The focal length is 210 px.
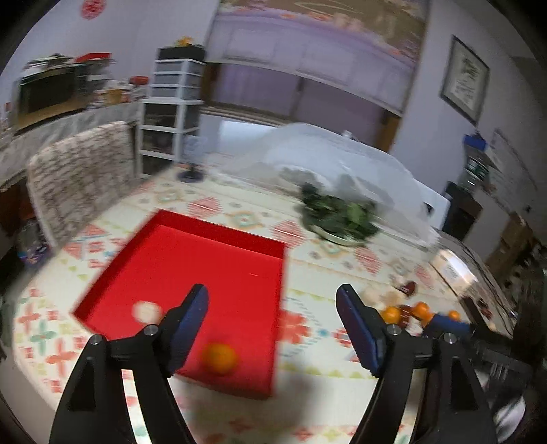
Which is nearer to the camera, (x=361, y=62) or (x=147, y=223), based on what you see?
(x=147, y=223)

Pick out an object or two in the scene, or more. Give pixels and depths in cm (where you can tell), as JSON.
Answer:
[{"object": "patterned tablecloth", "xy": [342, 263], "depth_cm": 39.0}, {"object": "upholstered chair", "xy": [82, 171]}]

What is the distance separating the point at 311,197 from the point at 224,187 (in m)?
0.218

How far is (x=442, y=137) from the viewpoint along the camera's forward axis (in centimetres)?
114.0

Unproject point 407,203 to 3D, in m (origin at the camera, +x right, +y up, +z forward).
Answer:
(0.407, 0.082, 0.539)

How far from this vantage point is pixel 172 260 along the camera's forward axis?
28.7cm

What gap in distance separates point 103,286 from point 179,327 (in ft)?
0.724

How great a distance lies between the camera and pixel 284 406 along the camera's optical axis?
0.543 ft

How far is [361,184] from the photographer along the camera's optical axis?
610 mm

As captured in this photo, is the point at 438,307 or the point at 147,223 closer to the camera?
the point at 147,223

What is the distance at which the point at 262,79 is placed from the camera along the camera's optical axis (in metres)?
1.322

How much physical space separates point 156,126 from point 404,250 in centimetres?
159.0

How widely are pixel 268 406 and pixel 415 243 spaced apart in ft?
1.920

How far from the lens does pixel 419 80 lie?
3.079ft

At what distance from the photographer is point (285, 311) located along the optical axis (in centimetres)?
27.2

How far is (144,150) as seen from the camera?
1.300m

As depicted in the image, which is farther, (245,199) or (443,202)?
(443,202)

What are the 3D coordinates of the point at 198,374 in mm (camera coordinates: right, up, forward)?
(-78, -151, 172)
